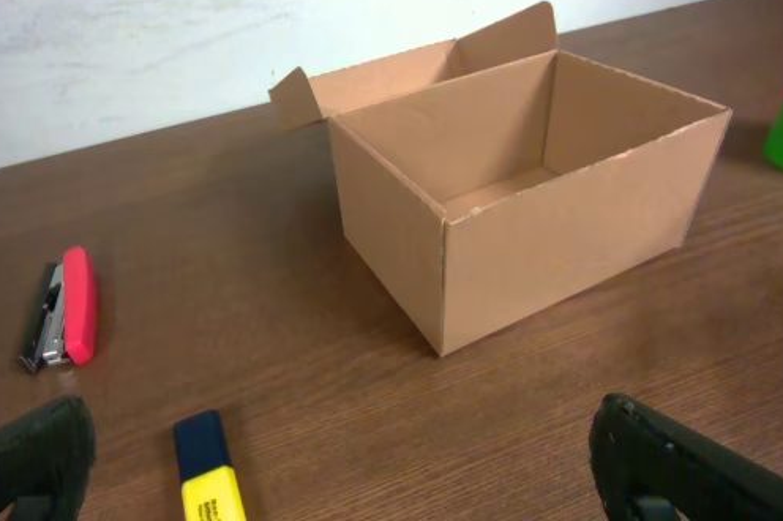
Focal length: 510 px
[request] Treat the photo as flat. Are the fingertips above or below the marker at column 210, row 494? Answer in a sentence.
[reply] The fingertips appear above the marker at column 210, row 494 in the photo.
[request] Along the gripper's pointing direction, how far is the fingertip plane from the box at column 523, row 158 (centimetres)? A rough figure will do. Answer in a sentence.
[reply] Looking down the gripper's axis, the fingertips are behind the box at column 523, row 158 by 34 cm.
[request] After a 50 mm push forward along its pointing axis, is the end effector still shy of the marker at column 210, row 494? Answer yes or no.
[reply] yes
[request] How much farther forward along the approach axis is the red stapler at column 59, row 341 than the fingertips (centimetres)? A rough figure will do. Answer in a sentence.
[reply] Depth-wise, along the approach, the red stapler at column 59, row 341 lies in front of the fingers by 19 cm.
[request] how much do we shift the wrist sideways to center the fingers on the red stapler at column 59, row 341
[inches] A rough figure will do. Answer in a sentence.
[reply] Compared with the fingertips, the red stapler at column 59, row 341 sits off to the side by 7 in to the left.
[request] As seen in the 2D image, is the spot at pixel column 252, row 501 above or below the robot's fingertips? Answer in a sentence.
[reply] The spot at pixel column 252, row 501 appears below the robot's fingertips in the 2D image.
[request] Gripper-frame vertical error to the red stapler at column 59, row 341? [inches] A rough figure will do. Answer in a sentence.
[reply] The up/down move of the end effector in its own frame that lines it up with the red stapler at column 59, row 341 is 5 in down.
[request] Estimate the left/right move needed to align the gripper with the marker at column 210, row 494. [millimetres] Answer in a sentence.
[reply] With respect to the gripper tips, the lateral displacement of the marker at column 210, row 494 is 61 mm to the left.
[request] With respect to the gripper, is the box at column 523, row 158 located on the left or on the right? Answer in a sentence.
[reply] Measured against the claw, the box at column 523, row 158 lies right.
